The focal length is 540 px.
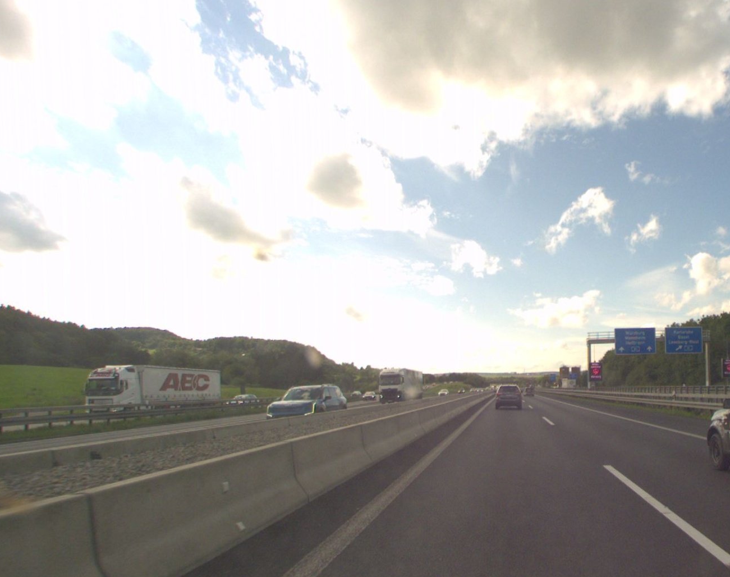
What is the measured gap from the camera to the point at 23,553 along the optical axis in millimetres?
3571

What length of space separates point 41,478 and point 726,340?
7665 cm

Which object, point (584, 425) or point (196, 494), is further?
point (584, 425)

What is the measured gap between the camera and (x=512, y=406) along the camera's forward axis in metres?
34.2

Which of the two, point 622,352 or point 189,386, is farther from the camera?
point 622,352

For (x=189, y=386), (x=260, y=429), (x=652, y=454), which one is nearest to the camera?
(x=652, y=454)

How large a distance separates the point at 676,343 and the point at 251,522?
72659mm

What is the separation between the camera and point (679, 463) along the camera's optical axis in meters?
9.00

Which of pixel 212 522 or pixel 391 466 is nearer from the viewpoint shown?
pixel 212 522

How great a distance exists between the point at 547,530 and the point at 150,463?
15.3 ft

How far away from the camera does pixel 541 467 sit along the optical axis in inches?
371

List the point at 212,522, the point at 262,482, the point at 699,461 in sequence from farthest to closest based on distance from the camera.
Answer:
the point at 699,461 > the point at 262,482 > the point at 212,522

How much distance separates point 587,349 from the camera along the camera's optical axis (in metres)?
68.8

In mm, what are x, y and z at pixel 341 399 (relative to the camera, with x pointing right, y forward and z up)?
(-890, 24399, -4816)

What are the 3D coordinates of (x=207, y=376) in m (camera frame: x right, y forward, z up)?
(-14.75, 58.47, -8.91)

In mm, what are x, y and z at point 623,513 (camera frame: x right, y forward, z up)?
(2970, 5558, -2552)

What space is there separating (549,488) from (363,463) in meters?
3.84

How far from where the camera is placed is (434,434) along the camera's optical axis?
17.3 m

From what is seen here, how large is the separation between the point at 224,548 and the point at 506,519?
9.51 feet

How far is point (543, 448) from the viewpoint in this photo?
41.0 feet

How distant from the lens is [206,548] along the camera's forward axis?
16.5ft

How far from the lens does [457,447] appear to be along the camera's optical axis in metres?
13.1

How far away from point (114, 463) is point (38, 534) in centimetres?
360
